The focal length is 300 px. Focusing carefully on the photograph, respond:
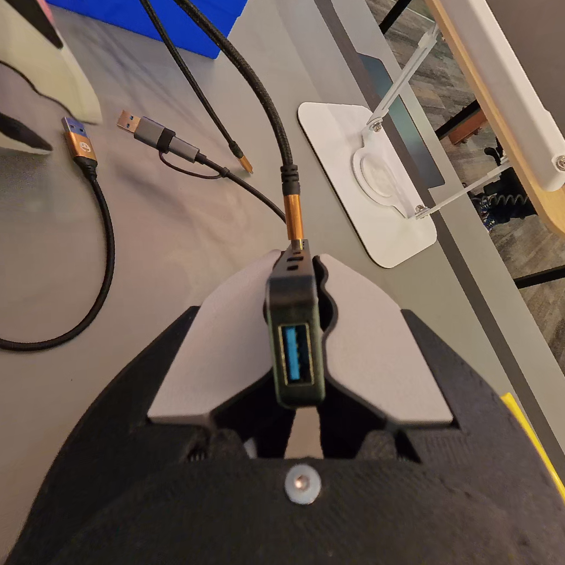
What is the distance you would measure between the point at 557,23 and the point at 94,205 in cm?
37.8

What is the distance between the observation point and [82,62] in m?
0.238

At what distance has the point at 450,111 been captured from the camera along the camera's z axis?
8.557ft

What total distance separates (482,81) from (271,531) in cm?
32.6

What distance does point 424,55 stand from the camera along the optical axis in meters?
0.299

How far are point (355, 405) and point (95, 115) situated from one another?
0.721 feet

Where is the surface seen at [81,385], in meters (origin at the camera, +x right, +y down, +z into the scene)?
(-0.112, 0.058, 0.176)

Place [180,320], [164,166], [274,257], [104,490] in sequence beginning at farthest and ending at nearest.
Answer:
[164,166]
[274,257]
[180,320]
[104,490]

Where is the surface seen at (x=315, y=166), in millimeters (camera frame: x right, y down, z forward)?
(40, -133, 339)

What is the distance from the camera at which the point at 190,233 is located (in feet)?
0.780

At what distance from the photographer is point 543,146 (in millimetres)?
210

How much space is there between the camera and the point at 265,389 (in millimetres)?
71

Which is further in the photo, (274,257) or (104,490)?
(274,257)

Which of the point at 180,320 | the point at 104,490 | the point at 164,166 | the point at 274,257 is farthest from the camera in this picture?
the point at 164,166

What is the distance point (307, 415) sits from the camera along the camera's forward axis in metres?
0.238

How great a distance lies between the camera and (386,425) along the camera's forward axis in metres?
0.062

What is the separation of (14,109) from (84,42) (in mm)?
88

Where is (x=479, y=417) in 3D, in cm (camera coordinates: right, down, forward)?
(4.3, 2.9, 6.2)

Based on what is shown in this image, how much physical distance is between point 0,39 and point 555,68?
1.161 feet

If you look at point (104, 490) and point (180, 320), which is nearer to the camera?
point (104, 490)

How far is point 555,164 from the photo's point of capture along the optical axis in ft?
0.695

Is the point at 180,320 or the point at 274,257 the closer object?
the point at 180,320

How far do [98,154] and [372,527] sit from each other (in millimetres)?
263
